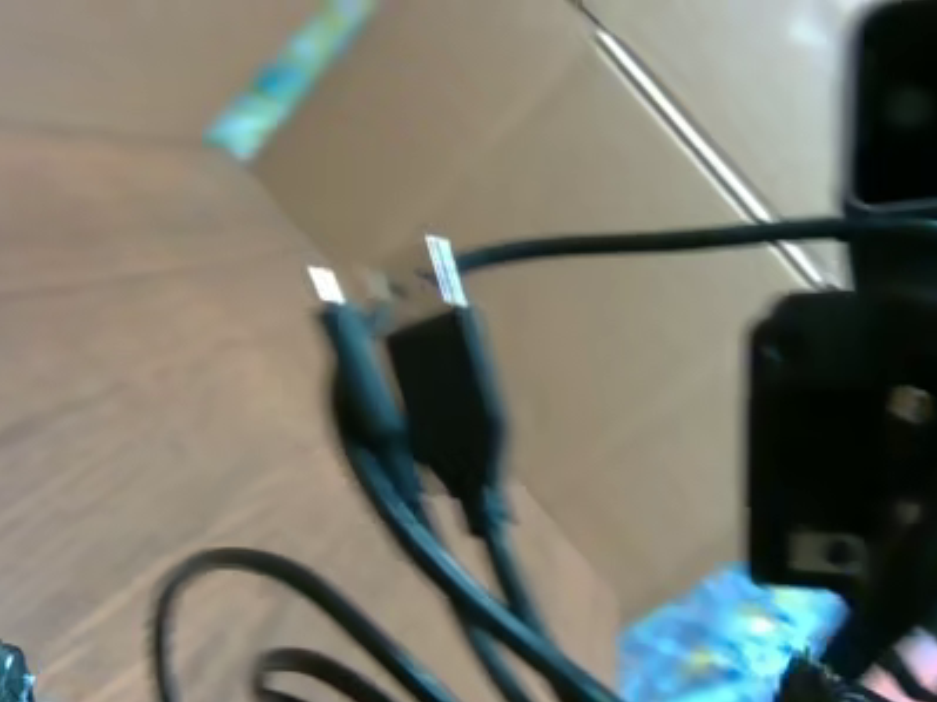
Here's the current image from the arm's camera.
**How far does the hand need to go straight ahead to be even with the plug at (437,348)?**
47 millimetres

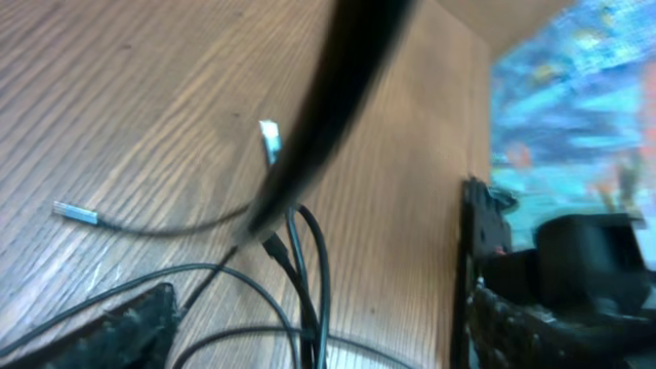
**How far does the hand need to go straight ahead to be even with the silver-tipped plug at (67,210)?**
133 millimetres

